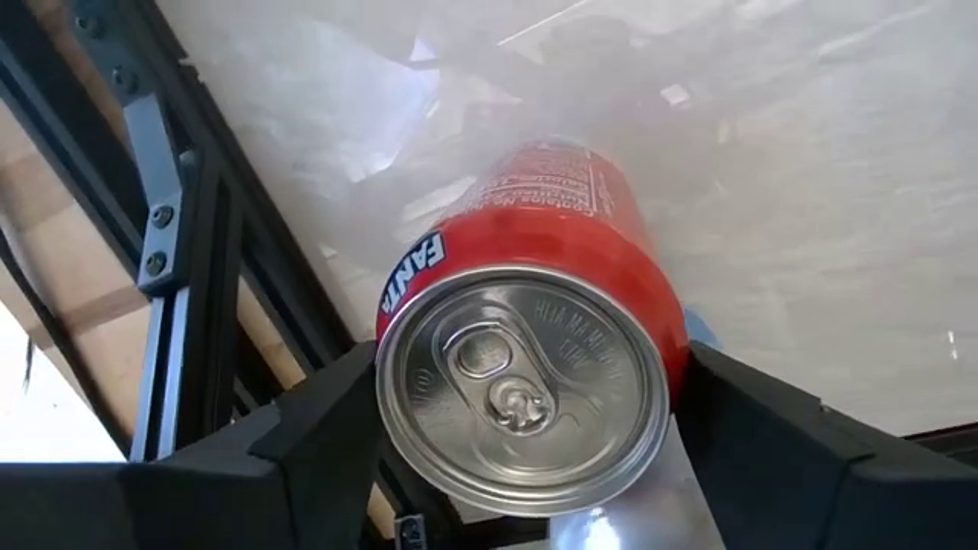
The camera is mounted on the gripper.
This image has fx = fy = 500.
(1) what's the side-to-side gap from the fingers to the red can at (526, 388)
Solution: 0.004 meters to the left
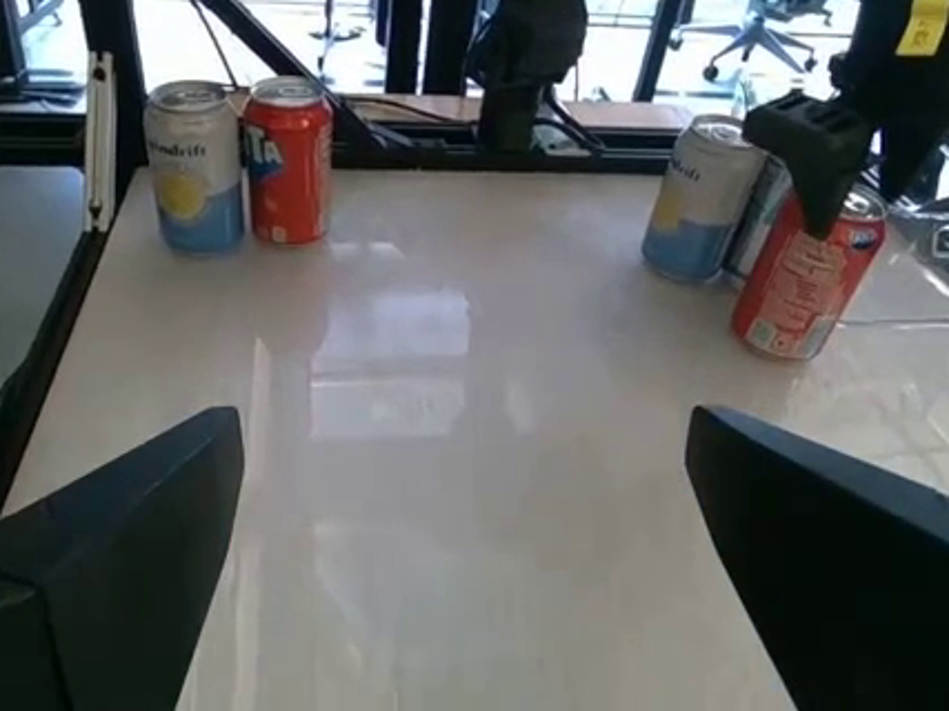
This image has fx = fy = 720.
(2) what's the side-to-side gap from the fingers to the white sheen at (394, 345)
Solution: 0.019 meters to the left
